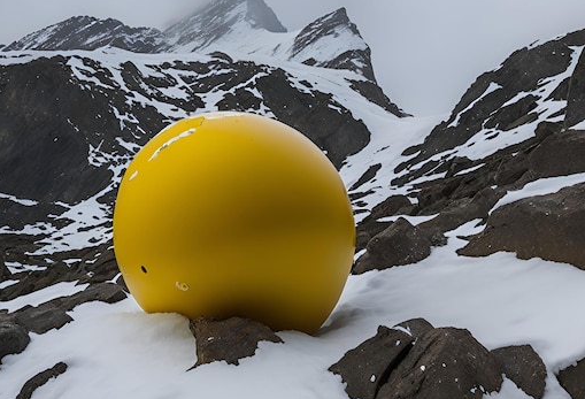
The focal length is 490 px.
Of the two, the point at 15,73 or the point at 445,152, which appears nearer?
the point at 445,152

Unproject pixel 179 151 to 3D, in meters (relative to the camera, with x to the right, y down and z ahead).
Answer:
(-1.28, -0.55, 5.56)

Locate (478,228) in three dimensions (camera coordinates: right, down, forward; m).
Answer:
(3.21, 0.50, 8.51)

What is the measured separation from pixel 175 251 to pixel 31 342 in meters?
3.49

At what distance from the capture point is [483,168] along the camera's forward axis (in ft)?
75.2

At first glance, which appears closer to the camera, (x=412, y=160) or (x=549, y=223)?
(x=549, y=223)

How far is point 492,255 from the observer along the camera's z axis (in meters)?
6.69

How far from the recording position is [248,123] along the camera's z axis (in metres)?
5.87

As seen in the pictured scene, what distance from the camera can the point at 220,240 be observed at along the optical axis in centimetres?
513

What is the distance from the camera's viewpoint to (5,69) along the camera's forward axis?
66590 millimetres

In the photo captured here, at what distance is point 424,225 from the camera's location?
10193 millimetres

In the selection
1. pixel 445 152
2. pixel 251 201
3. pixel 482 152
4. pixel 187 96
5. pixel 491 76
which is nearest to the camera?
pixel 251 201

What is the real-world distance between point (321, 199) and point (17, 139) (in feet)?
226

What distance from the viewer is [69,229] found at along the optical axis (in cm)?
4626

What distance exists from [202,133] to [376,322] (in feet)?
9.99

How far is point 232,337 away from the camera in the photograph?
502cm

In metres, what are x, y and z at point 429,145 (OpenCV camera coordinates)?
(13.84, -5.46, 49.91)

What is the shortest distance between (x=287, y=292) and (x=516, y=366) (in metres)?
2.37

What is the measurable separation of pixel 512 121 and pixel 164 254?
4220 cm

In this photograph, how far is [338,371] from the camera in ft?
15.0

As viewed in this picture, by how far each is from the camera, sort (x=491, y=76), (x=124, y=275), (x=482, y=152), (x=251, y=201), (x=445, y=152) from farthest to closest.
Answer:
(x=491, y=76) > (x=445, y=152) > (x=482, y=152) > (x=124, y=275) > (x=251, y=201)

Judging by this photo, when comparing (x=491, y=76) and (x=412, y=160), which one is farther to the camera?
(x=491, y=76)

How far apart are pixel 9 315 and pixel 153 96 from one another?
68.1m
